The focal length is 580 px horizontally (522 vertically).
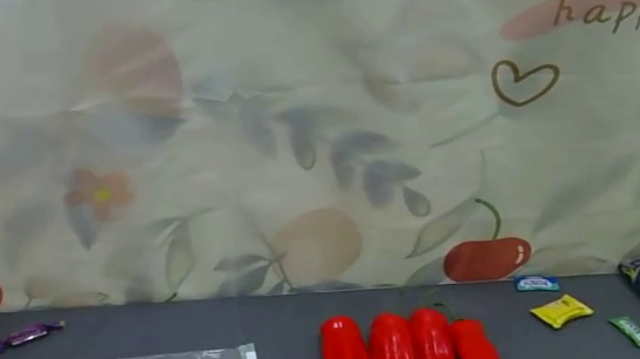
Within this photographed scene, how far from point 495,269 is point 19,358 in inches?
22.80

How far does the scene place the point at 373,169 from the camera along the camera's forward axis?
651 mm

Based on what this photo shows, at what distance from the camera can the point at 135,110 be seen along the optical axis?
53.6cm

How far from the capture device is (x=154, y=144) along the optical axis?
1.846ft

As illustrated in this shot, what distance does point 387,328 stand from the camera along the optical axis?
644mm

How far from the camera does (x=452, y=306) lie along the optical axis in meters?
0.715

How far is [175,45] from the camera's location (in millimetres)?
517

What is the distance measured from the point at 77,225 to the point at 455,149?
0.406 meters

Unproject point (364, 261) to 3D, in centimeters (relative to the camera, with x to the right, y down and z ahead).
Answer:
(5.2, 10.9, 72.7)

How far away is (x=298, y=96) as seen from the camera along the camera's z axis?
22.73 inches

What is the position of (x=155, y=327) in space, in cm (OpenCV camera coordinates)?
(-18.8, 19.1, 64.9)

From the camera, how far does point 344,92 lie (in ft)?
1.928

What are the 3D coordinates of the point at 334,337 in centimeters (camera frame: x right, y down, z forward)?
(1.5, 18.7, 63.2)

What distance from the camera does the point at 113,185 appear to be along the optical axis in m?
0.567
